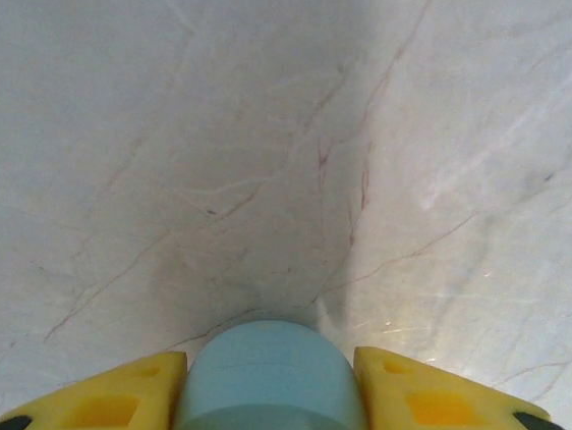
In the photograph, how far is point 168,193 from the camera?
0.080m

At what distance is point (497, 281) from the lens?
89 millimetres

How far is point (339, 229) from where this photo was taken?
0.274ft

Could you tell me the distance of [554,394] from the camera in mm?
104

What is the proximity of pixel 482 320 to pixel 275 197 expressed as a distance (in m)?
0.057

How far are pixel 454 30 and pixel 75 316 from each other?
0.329 feet

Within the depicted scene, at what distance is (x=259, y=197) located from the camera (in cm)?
8.1

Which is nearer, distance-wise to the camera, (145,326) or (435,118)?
(435,118)

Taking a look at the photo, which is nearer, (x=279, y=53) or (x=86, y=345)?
(x=279, y=53)

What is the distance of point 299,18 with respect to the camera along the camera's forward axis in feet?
0.219

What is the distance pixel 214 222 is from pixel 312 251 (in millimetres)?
22

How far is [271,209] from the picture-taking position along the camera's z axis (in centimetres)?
8.2

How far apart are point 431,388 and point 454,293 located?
0.105ft

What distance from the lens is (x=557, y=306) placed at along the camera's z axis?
92 millimetres

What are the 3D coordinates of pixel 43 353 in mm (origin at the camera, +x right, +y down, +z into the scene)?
(-63, 36, 100)

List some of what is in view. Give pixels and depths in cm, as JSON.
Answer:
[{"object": "pale blue case", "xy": [271, 367], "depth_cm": 6.3}, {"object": "tabletop", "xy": [252, 126], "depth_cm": 7.4}]

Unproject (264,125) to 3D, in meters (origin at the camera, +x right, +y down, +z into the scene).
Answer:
(-0.004, -0.017, 0.074)
